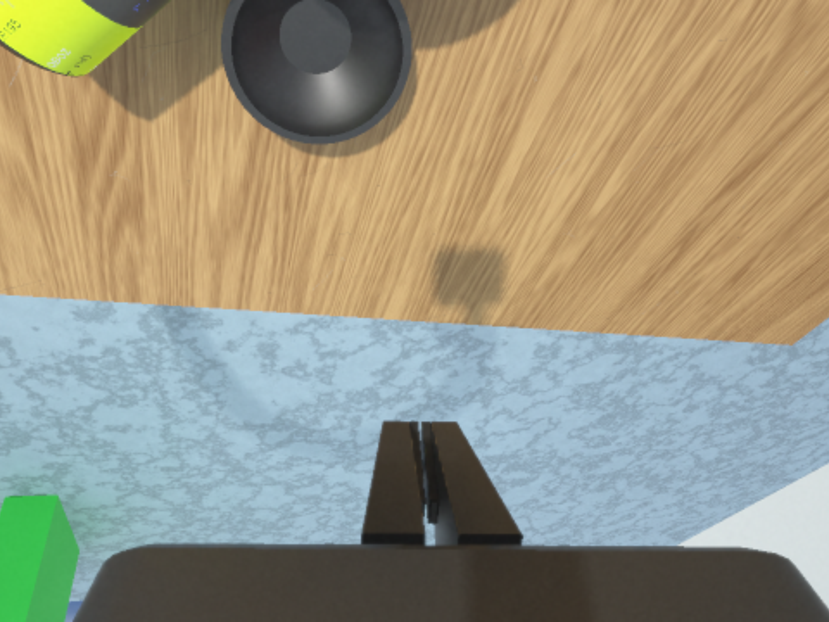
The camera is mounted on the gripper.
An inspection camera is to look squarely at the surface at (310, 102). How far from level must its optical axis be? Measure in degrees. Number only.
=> 46
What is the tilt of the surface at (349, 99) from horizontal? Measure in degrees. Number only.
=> 46
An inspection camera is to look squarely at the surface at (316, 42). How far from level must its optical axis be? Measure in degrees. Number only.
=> 90
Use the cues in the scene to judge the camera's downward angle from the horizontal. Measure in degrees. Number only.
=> 40
